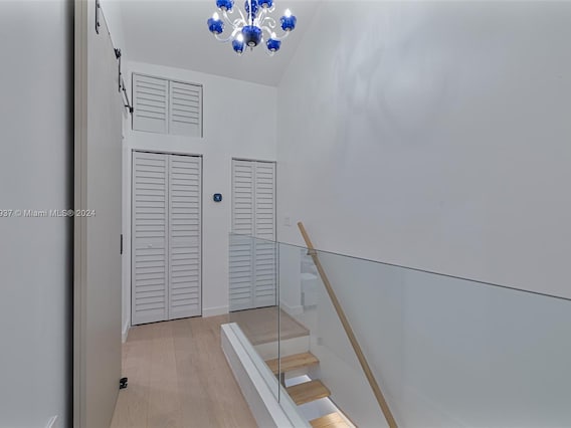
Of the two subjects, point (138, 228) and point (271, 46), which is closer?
point (271, 46)

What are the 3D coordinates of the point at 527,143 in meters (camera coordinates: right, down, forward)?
(1.12, -0.33, 1.27)

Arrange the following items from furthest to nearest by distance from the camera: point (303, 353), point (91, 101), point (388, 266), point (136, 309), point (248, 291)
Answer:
point (136, 309), point (248, 291), point (303, 353), point (388, 266), point (91, 101)

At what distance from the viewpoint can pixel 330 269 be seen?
1956mm

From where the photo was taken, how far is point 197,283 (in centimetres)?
339

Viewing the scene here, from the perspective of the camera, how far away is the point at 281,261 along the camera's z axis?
80.7 inches

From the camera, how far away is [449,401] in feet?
4.08

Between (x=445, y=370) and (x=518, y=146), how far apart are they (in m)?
1.11

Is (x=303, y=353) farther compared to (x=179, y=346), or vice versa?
(x=179, y=346)

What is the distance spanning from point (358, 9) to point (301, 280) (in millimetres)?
2316

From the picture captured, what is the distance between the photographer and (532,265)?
1245mm

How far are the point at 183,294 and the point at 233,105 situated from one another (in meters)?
2.46

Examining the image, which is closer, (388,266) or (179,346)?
(388,266)

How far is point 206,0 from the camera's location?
2566 millimetres

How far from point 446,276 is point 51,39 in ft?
5.68

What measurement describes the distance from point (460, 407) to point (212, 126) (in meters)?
3.44

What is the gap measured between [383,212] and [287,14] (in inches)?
63.7

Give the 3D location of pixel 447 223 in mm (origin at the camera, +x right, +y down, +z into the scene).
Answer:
(956, 55, 1615)

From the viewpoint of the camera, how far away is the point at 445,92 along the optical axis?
1.63 m

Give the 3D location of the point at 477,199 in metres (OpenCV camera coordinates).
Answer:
(1.03, -0.08, 1.47)

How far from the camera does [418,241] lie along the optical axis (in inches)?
70.5

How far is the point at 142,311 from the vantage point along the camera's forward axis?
313 cm

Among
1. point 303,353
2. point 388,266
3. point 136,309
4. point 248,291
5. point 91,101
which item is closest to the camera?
point 91,101
